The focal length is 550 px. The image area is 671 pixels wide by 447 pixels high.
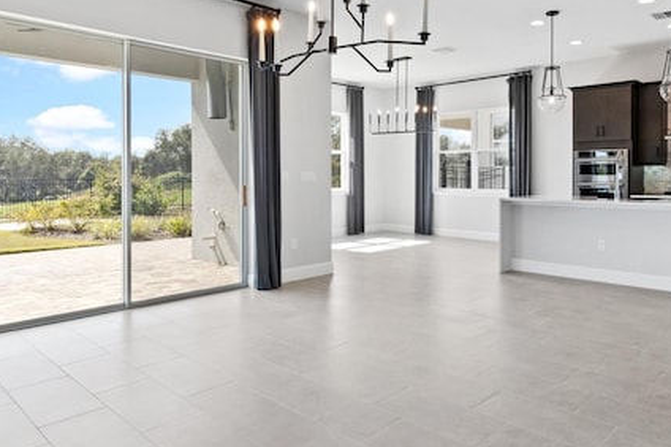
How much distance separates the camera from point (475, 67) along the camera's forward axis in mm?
8868

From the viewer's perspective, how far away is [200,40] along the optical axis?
540 cm

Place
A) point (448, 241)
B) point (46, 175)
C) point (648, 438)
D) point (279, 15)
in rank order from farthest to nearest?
1. point (448, 241)
2. point (279, 15)
3. point (46, 175)
4. point (648, 438)

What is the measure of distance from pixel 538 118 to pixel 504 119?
0.75 m

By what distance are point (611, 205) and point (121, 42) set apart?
512 centimetres

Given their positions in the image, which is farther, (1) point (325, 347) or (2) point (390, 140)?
(2) point (390, 140)

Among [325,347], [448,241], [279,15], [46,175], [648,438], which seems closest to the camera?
[648,438]

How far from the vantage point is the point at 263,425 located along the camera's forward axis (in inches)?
110

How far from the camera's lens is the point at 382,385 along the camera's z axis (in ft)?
10.6

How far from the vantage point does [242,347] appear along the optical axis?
13.2 feet

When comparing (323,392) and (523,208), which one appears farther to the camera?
(523,208)

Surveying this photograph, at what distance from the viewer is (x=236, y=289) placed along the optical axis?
19.5 feet

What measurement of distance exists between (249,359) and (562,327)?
7.91 feet

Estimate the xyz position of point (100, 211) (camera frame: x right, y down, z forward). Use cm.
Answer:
(-206, -12, 507)

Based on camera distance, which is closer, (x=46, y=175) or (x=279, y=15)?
(x=46, y=175)

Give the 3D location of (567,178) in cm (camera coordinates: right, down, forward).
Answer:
(381, -74, 859)

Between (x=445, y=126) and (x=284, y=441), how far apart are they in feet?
28.4

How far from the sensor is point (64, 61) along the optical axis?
4.76m

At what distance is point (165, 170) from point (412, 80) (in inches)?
241

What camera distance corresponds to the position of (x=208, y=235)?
5.86m

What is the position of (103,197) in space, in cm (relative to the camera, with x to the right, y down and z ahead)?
(-203, -25, 506)

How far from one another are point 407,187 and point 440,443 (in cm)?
878

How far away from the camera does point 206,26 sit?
5.43m
